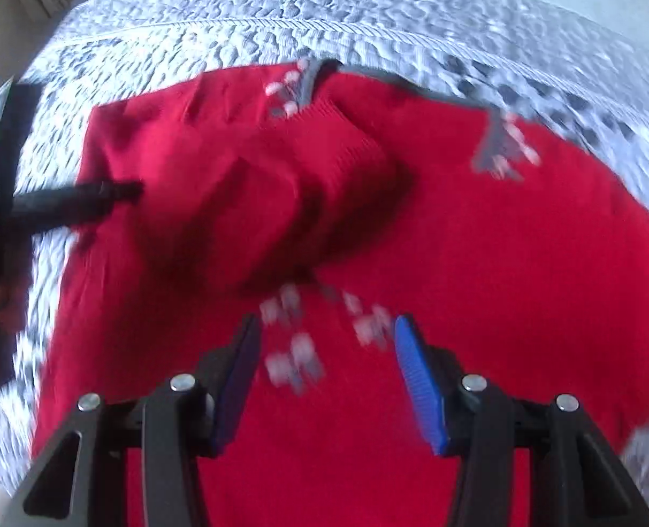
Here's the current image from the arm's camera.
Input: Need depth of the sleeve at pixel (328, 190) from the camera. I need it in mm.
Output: Maybe 203 millimeters.
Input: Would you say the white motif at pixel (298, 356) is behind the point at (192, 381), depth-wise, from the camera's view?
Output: Yes.
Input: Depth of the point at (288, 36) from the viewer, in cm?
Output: Approximately 26.6 centimeters.
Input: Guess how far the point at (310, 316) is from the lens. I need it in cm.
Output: The point at (310, 316) sits about 19.1 centimeters away.
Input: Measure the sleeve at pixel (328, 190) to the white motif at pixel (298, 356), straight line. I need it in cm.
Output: Straight line: 10.3 centimeters.
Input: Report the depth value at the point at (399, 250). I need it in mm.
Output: It's roughly 196 millimeters from the lens.
